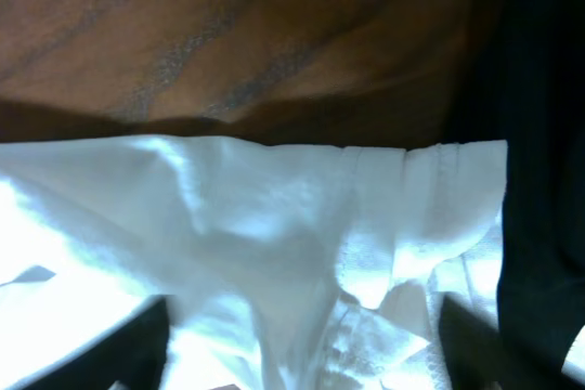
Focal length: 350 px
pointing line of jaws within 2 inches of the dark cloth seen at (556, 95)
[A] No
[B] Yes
A
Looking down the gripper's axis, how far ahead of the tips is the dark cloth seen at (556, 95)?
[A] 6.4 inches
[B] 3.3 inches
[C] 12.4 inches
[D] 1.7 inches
D
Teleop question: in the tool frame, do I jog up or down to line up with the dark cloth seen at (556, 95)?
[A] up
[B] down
A
